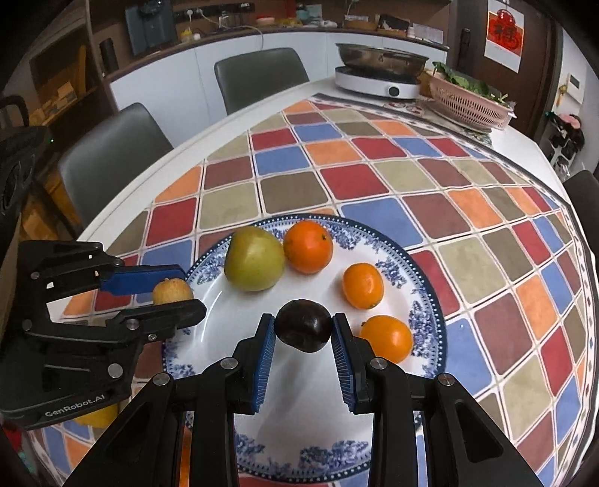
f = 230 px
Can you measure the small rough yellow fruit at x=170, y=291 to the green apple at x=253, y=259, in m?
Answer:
My estimate is 0.060 meters.
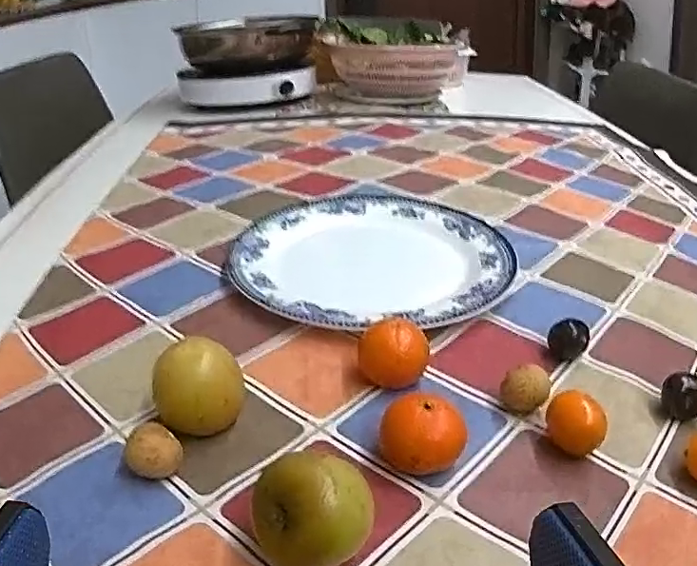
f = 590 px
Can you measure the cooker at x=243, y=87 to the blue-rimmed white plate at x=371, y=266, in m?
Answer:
My estimate is 0.581 meters.
